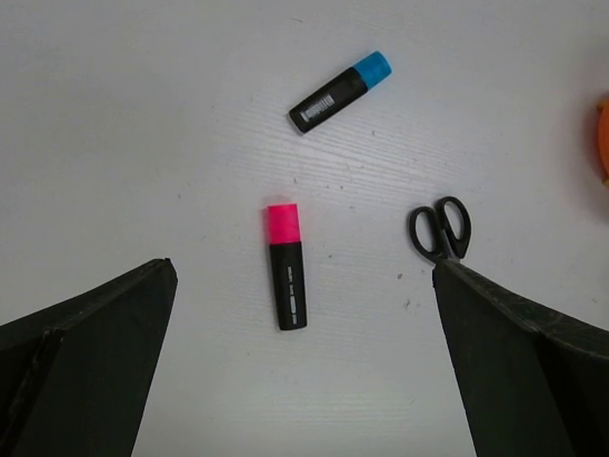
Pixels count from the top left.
depth of the scissors near (440, 229)
Reply in plain English.

That's 40.7 centimeters.

What depth does the camera see the pink highlighter near (286, 265) at? Reply in plain English.

Approximately 35.8 centimeters.

Tell me the distance between point (17, 256) and the pink highlighter near (286, 265). Reply in plain English.

About 19.7 centimeters.

How far into the scene is point (413, 410), counting from the camera? Reply in plain English.

Approximately 39.7 centimeters.

